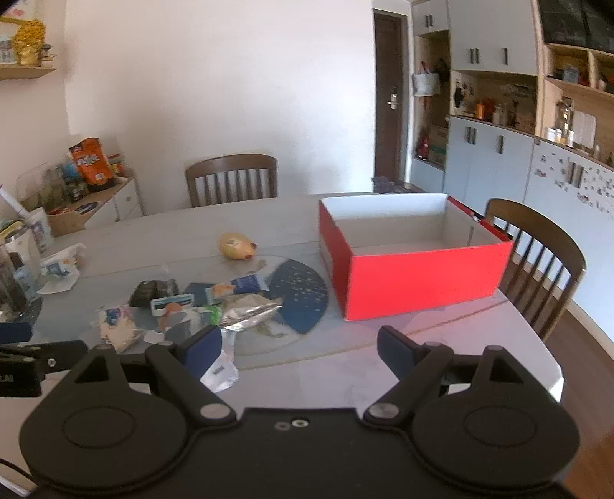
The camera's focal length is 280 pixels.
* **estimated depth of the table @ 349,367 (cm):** 32.8
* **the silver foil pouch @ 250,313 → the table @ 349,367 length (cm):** 14.2
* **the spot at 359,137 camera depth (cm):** 141.9
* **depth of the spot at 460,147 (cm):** 218.6
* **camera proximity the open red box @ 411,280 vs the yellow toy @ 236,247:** open red box
